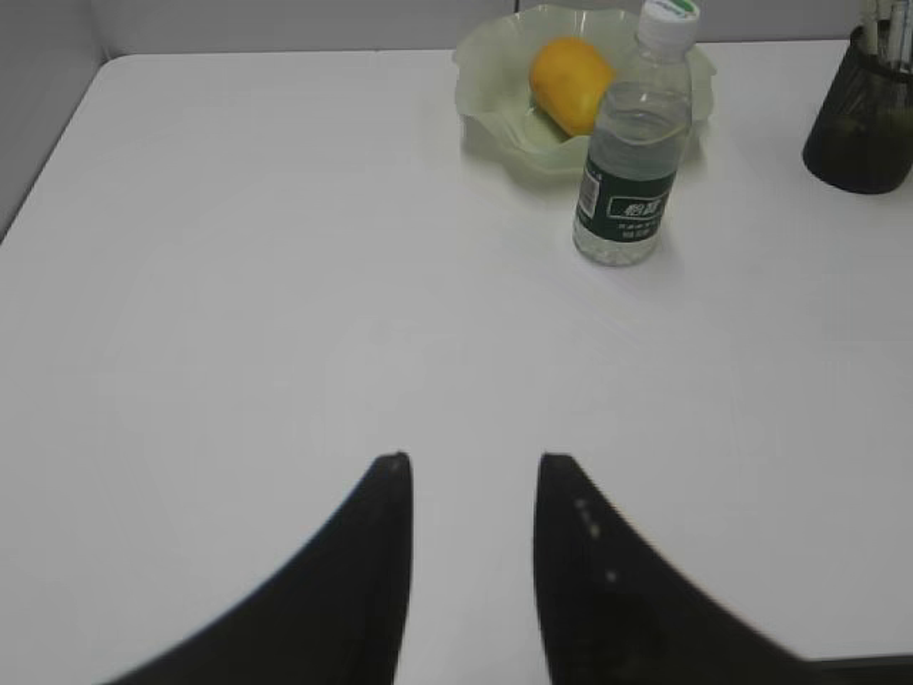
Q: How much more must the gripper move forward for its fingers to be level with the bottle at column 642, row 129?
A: 0.321 meters
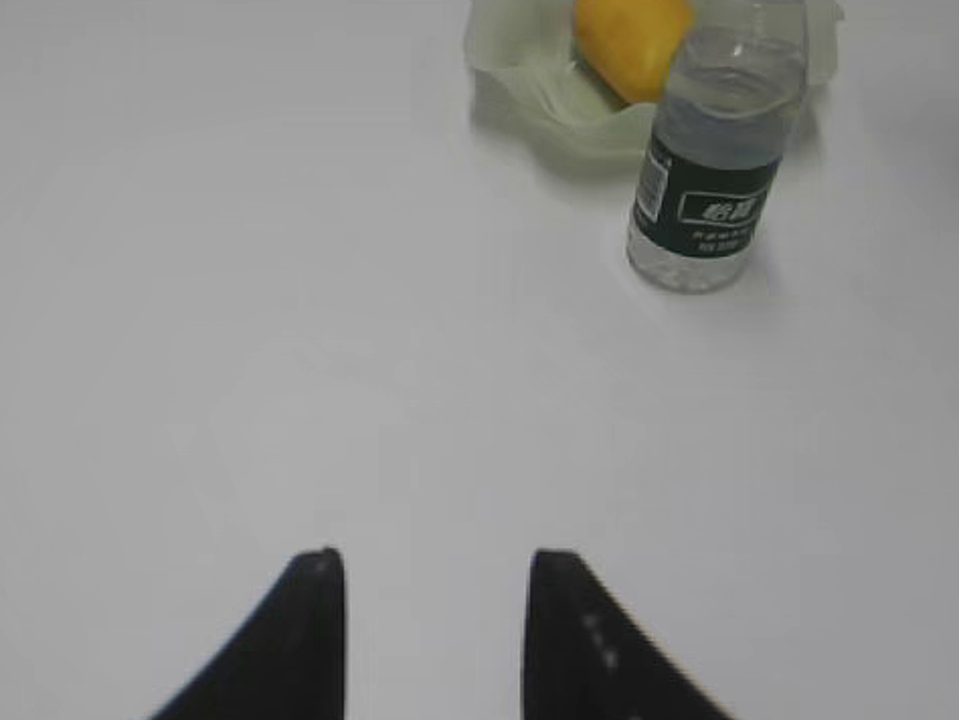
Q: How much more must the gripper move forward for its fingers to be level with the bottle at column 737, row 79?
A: 0.313 meters
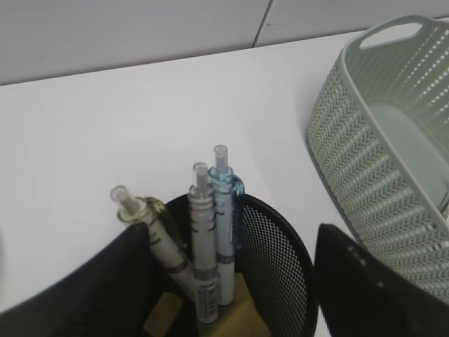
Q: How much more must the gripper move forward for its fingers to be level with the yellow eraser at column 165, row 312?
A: 0.045 meters
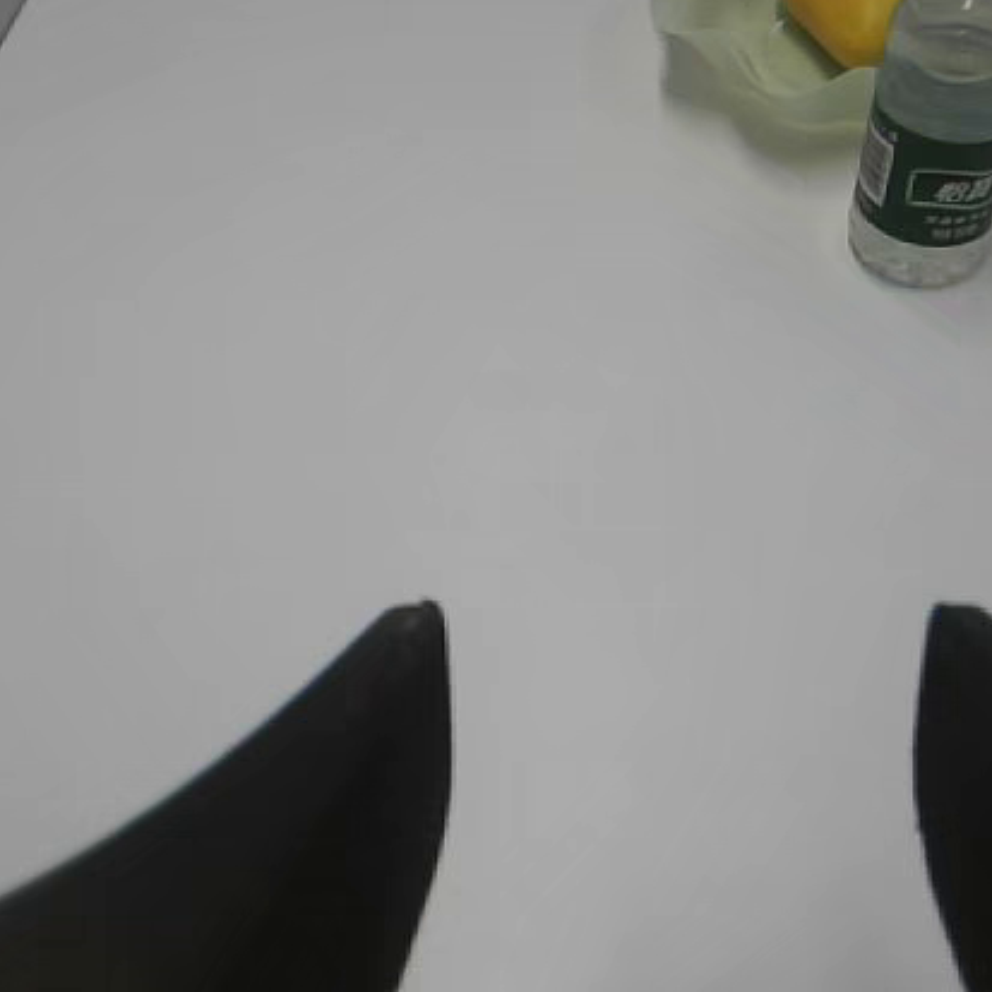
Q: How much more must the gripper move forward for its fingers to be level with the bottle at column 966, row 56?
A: 0.321 meters
